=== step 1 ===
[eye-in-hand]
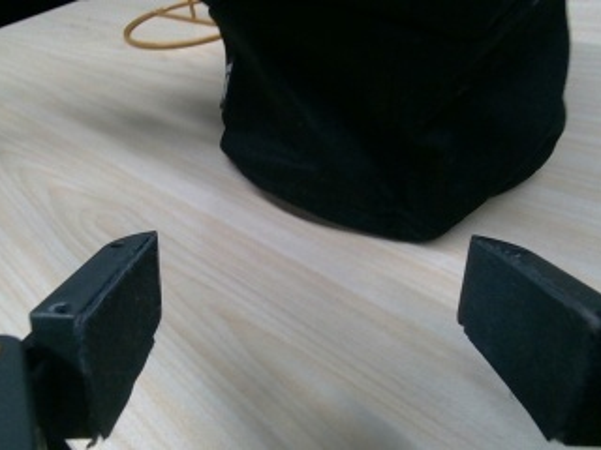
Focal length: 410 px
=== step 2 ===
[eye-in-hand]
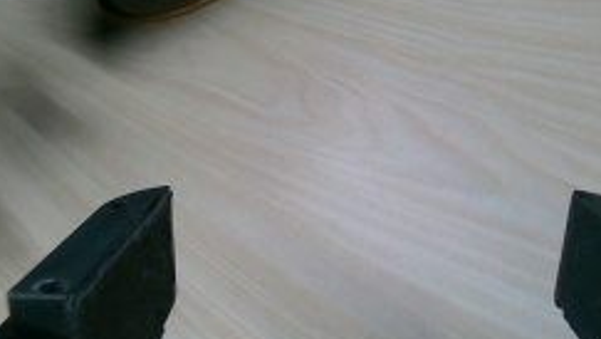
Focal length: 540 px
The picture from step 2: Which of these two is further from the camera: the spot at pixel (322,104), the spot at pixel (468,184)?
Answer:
I'd go with the spot at pixel (322,104).
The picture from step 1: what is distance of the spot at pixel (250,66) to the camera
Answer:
Close to 17.6 cm.
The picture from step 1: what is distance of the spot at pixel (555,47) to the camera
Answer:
Around 16.3 cm.
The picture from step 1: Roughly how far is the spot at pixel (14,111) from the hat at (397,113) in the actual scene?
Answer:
Roughly 34.0 cm in a straight line.
